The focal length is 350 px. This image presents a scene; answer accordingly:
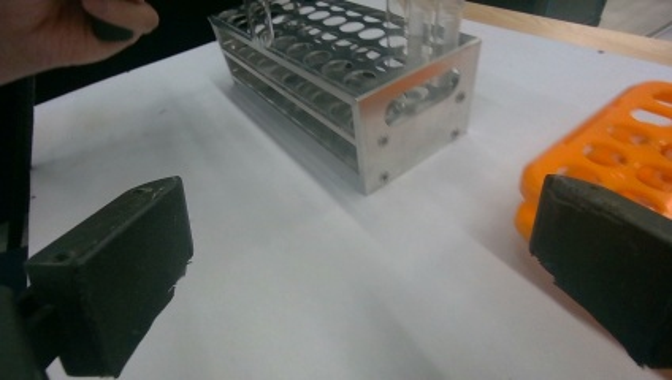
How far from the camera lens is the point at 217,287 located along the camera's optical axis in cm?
20.1

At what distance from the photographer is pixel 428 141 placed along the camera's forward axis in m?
0.245

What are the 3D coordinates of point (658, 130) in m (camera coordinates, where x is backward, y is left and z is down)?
(-0.171, -0.161, -0.030)

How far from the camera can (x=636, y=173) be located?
0.505 feet

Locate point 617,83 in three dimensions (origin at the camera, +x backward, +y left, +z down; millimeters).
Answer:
(-287, -237, -90)

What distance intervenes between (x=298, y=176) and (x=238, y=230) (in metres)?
0.060

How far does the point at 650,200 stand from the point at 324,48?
0.199m

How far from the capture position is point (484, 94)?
0.995 ft

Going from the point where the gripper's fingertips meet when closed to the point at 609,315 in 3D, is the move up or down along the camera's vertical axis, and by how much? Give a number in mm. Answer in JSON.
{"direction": "down", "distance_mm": 18}

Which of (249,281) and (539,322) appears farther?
(249,281)

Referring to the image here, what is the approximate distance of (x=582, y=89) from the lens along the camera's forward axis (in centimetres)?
28.7

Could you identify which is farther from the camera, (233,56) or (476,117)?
(233,56)

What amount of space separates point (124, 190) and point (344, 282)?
0.203 meters

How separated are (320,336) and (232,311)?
0.172 ft

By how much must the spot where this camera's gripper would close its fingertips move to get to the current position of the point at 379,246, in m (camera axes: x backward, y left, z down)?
(-0.093, -0.017, 0.027)

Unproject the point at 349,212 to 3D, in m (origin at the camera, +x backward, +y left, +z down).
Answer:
(-0.227, -0.009, 0.015)

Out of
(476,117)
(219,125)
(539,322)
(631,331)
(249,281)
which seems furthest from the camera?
(219,125)

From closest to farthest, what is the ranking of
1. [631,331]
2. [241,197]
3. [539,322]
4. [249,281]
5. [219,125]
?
[631,331] < [539,322] < [249,281] < [241,197] < [219,125]

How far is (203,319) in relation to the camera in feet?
0.616

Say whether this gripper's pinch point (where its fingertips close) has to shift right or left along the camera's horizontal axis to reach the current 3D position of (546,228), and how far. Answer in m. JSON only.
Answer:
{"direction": "right", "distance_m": 0.039}

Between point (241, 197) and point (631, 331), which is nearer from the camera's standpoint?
point (631, 331)

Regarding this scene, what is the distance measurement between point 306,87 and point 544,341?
0.668 ft

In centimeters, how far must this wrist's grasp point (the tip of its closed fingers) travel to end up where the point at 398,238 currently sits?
10.2

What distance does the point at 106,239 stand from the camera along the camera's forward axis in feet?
0.200

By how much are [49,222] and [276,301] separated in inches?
8.04

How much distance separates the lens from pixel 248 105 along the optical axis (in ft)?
1.143

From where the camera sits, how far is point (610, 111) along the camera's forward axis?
186 millimetres
